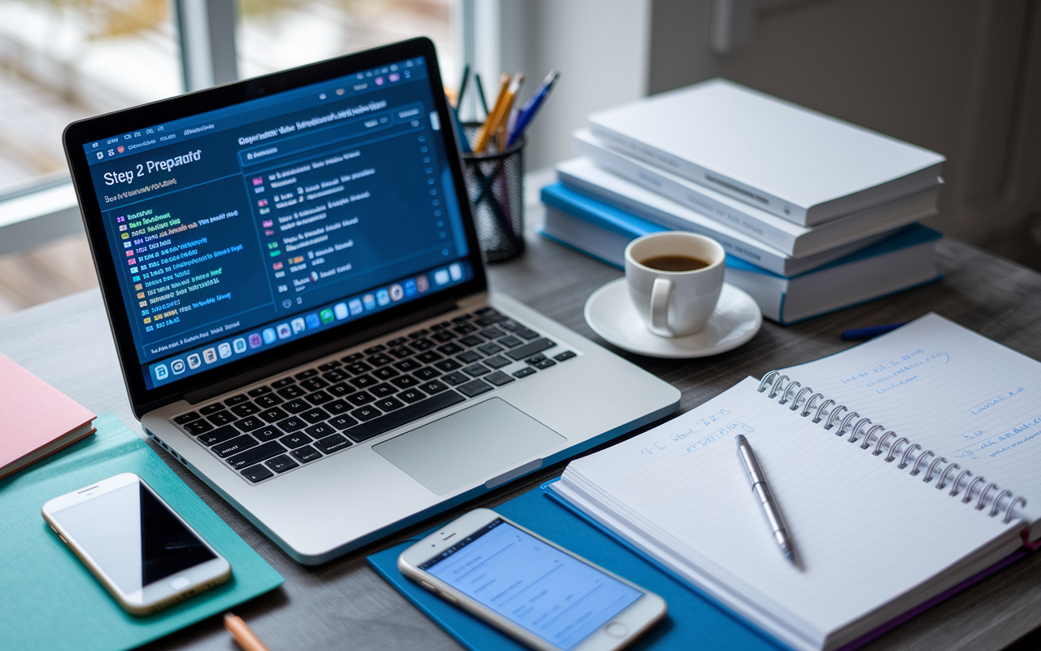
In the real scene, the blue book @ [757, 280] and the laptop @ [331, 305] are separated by 280 millimeters, point to point.
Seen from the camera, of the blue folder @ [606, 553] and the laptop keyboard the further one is the laptop keyboard.
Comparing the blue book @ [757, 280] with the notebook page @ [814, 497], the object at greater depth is the blue book.
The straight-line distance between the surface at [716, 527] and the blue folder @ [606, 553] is 58 millimeters.
